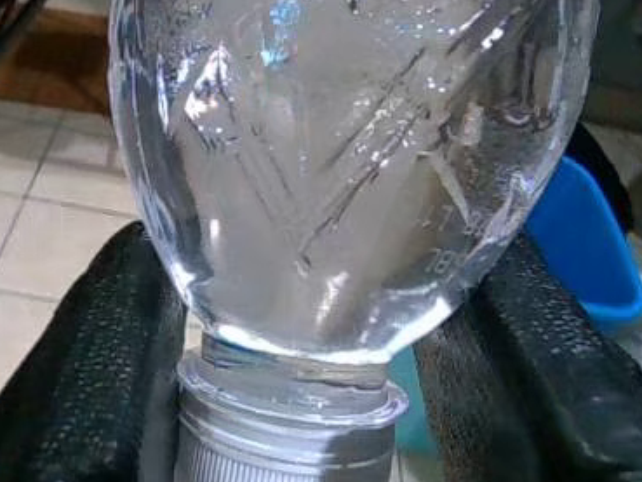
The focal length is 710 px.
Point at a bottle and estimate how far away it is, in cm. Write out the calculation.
Pixel: (402, 155)
Edges: (116, 114), (549, 175)
Span in pixels = sqrt((549 - 116)**2 + (175 - 114)**2) = 437 px
Actual span ~ 4.8 cm
Distance from the camera = focal length * actual span / span in pixels = 710 * 4.8 / 437 = 7.8 cm
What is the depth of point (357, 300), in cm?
7.5
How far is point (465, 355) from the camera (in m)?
0.08
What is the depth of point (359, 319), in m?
0.07
